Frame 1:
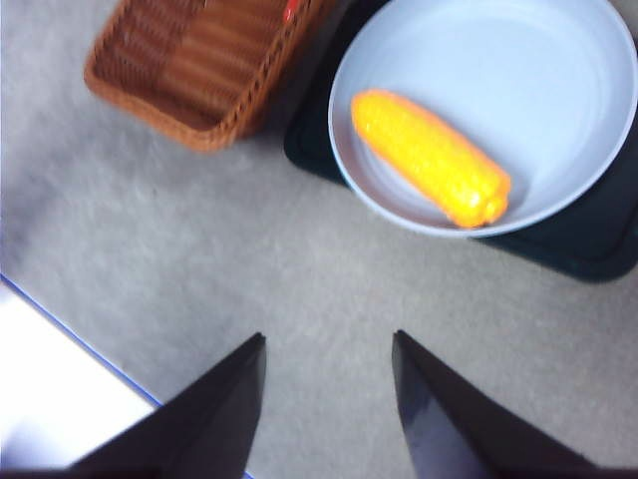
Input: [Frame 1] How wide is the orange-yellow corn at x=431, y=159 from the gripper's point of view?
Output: 1.7 inches.
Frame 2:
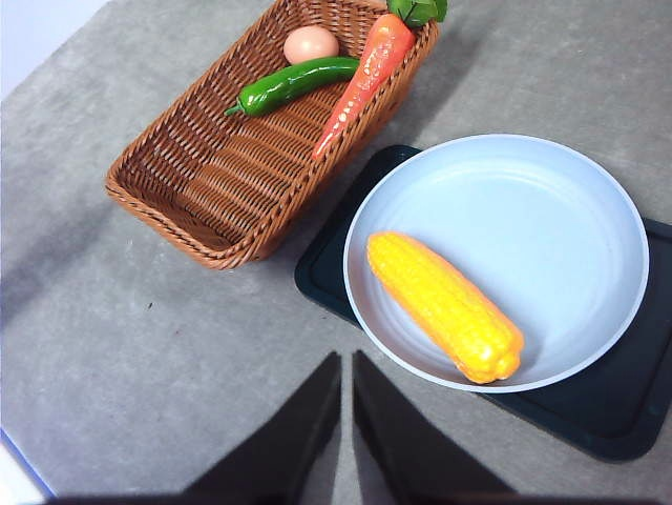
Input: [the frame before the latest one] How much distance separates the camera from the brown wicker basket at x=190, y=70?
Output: 17.0 inches.
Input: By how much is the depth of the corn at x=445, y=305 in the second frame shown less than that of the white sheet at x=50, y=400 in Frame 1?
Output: 4.3 inches.
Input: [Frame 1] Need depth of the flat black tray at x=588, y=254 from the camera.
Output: 11.1 inches.
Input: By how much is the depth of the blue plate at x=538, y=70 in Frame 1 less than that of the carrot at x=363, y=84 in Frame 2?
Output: 3.7 inches.
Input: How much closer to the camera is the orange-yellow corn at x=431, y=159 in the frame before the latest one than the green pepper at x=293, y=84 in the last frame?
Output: 7.3 inches.
